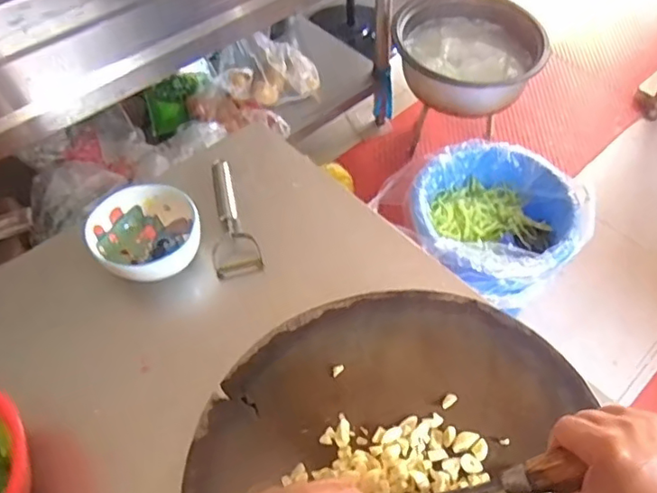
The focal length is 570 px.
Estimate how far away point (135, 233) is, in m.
0.605
